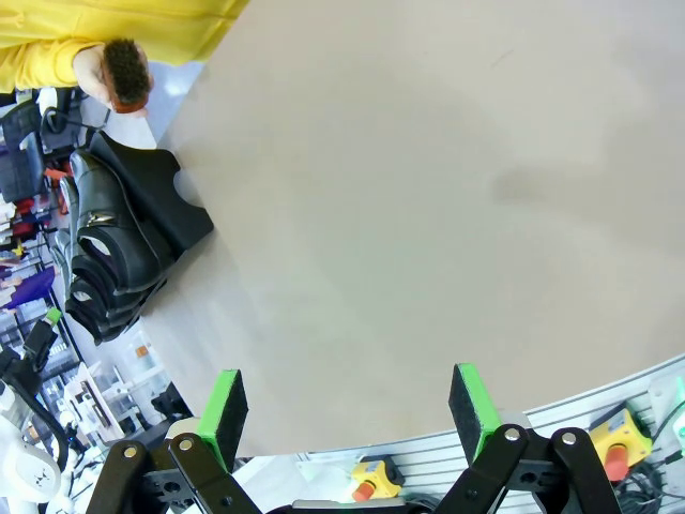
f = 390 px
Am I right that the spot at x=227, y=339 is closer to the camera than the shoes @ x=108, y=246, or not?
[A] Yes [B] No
[B] No
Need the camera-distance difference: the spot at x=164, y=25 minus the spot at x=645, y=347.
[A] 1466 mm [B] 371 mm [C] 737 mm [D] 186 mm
[D] 186 mm
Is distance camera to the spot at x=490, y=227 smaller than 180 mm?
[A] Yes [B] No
[B] No
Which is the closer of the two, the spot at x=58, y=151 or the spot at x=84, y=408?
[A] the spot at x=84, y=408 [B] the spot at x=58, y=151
[A] the spot at x=84, y=408
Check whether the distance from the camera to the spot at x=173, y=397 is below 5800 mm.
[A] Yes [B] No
[A] Yes
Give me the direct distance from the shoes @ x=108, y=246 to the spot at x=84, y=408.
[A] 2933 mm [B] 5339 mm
[A] 2933 mm
